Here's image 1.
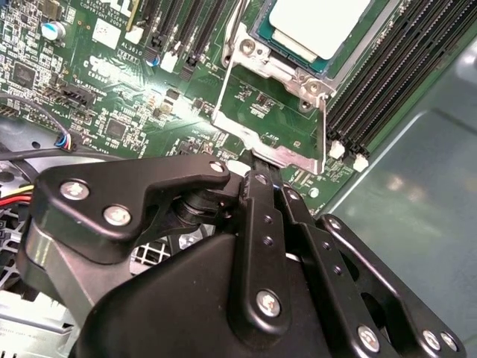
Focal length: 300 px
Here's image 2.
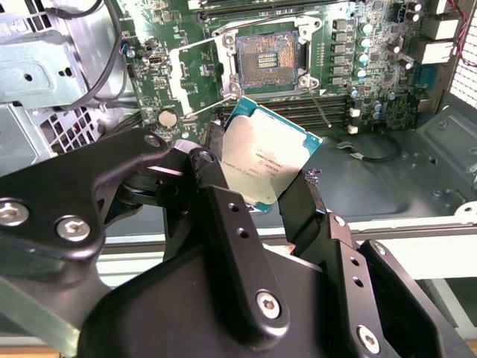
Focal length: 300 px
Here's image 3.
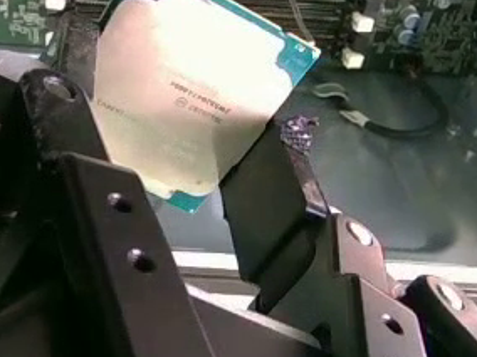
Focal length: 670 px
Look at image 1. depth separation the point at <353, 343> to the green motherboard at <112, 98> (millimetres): 119
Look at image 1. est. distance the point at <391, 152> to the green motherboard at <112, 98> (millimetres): 184
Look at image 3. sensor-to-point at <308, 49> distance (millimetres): 145
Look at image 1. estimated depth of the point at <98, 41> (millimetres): 165
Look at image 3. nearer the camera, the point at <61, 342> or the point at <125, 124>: point at <61, 342>
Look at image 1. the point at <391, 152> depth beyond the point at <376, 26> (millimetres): 32
